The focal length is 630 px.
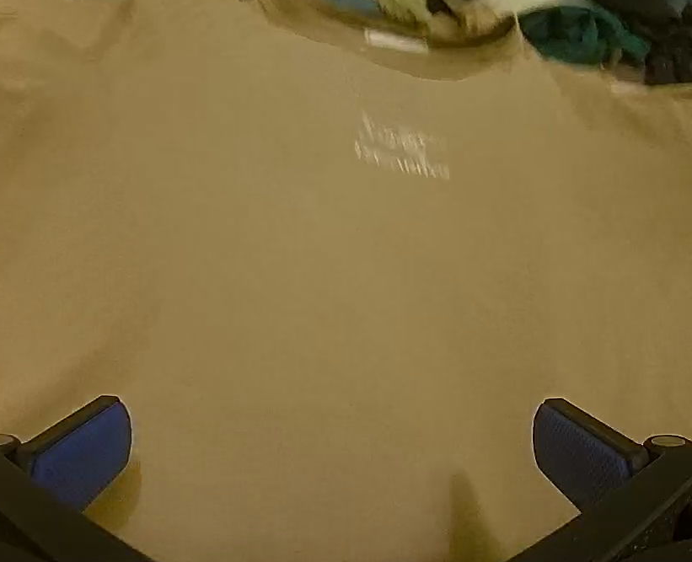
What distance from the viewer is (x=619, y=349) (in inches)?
10.65

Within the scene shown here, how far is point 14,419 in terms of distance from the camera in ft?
0.603

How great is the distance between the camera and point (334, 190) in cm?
31.3

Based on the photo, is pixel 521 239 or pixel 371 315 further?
pixel 521 239

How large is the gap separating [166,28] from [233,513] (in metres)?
0.338

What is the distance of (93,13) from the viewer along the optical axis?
39.3 centimetres

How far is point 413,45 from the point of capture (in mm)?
501

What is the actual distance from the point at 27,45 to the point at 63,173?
14.9 centimetres

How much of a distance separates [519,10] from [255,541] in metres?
1.051

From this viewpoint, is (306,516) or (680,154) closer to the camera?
(306,516)

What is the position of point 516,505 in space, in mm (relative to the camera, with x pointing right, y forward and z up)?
(57, 193, -75)

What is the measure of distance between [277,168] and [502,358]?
14.9 centimetres

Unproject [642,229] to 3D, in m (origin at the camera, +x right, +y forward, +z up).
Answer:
(0.183, 0.355, 0.030)

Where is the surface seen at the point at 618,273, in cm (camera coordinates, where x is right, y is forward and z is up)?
(14.7, 31.6, 0.3)

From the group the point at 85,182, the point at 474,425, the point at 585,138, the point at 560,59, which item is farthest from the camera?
the point at 560,59

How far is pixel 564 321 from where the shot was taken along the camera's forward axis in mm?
275

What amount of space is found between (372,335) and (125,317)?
0.316 ft

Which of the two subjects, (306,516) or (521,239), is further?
(521,239)

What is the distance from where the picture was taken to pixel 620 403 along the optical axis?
0.244 m

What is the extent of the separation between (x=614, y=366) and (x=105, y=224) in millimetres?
236

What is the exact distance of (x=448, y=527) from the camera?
18.5cm

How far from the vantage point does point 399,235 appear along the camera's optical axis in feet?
0.974

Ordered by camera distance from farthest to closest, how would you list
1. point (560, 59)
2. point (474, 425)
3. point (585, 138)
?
point (560, 59), point (585, 138), point (474, 425)
